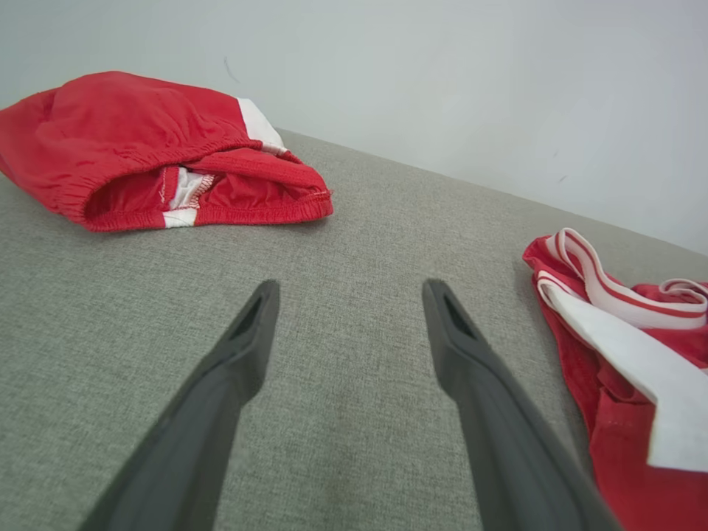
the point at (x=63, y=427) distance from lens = 13.3 cm
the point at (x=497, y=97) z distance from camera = 52.2 cm
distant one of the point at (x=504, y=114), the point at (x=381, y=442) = the point at (x=504, y=114)
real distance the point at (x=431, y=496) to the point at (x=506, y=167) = 54.2 cm
